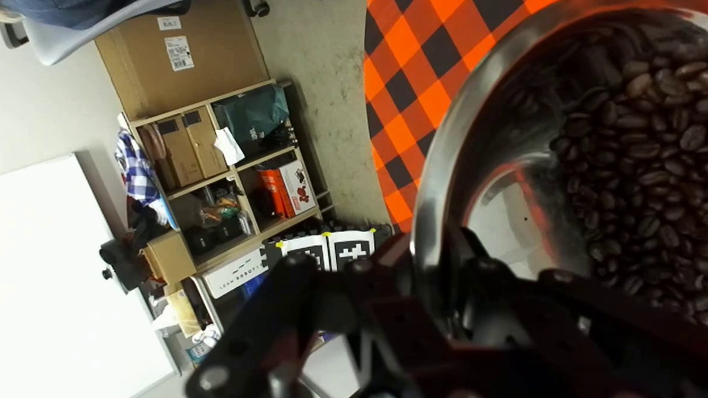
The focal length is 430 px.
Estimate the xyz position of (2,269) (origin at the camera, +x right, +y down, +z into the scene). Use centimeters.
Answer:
(-174.2, 34.8, 213.8)

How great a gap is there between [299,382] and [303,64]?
7.099ft

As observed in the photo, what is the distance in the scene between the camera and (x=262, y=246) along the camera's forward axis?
2397 mm

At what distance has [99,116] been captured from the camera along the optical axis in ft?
7.551

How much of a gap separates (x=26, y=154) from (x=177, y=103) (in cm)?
77.6

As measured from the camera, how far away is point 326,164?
2.391 meters

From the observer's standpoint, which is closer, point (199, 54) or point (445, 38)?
point (445, 38)

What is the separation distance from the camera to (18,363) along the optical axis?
219.8cm

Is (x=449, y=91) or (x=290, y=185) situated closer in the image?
(x=449, y=91)

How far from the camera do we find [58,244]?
2245mm

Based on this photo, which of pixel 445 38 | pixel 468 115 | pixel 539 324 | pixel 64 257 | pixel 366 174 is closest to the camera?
pixel 539 324

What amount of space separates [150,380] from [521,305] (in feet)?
9.498

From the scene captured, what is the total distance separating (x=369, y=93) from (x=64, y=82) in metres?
2.282

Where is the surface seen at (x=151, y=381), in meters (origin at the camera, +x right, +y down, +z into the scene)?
(-1.172, 1.057, 2.520)

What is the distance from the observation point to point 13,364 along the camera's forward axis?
2190mm

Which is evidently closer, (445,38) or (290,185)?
(445,38)

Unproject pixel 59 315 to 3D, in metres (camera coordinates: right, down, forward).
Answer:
(-1.547, 0.615, 2.272)

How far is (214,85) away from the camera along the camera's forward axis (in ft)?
7.707

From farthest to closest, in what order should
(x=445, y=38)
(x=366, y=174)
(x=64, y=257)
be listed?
1. (x=64, y=257)
2. (x=366, y=174)
3. (x=445, y=38)

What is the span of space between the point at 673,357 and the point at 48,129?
2683 millimetres

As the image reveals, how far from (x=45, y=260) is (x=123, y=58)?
3.655 feet

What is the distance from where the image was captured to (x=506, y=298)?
0.107 m

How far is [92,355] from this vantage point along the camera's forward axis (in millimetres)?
2361
